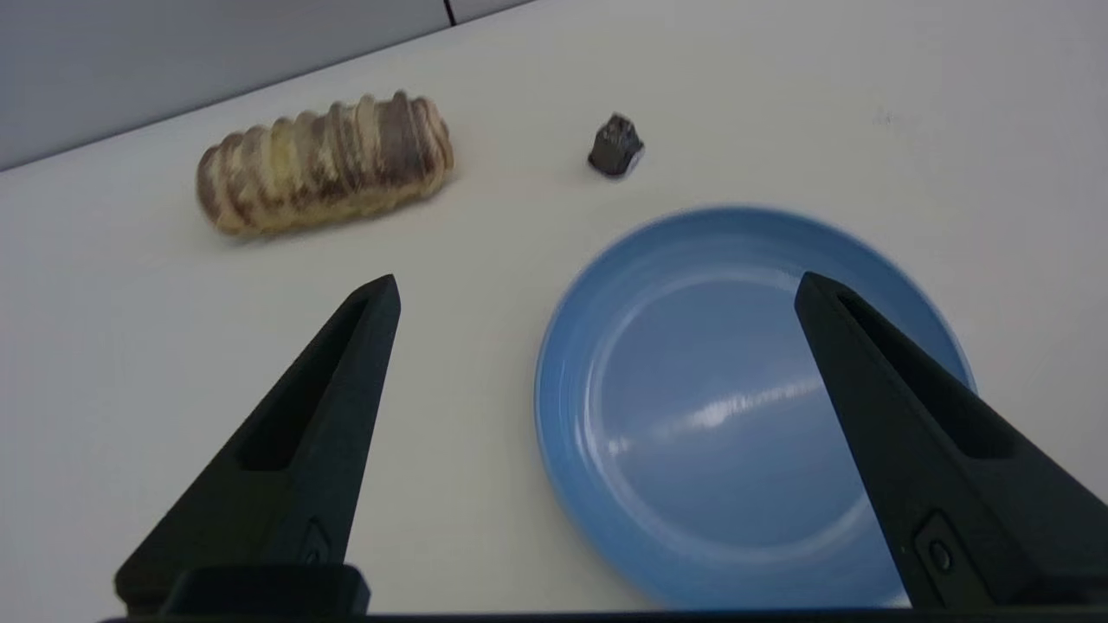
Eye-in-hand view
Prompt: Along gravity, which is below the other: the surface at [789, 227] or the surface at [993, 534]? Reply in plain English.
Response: The surface at [789, 227] is lower.

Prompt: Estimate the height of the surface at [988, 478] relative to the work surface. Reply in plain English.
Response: It's 20.6 centimetres up.

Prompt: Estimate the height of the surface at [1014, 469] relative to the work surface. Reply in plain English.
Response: Its height is 20.5 centimetres.

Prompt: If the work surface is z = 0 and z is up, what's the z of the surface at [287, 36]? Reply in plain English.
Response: It's 2.9 centimetres up.

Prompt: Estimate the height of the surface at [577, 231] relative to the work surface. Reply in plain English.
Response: Its height is 0.0 centimetres.

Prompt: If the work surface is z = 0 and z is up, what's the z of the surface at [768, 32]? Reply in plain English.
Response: Its height is 0.0 centimetres.

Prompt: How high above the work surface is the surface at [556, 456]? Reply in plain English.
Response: It's 2.3 centimetres up.

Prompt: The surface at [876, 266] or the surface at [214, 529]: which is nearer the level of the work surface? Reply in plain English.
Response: It's the surface at [876, 266].

